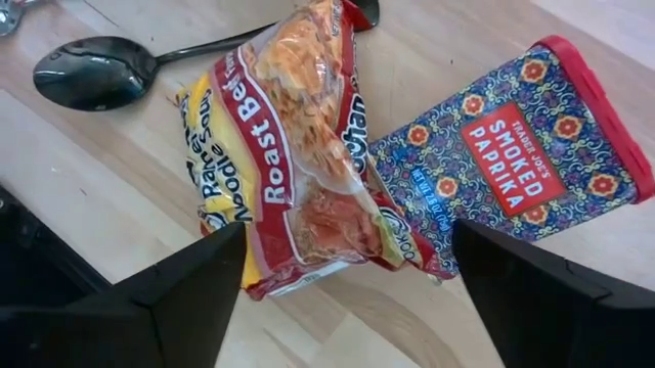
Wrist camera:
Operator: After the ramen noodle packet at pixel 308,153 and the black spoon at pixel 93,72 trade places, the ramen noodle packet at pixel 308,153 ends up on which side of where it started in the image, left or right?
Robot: Left.
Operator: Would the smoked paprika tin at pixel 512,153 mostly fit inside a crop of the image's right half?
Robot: Yes.
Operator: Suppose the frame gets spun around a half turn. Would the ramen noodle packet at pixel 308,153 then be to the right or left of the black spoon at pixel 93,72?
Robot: Left.
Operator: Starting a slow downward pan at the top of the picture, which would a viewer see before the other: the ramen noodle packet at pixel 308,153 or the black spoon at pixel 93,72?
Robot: The black spoon.
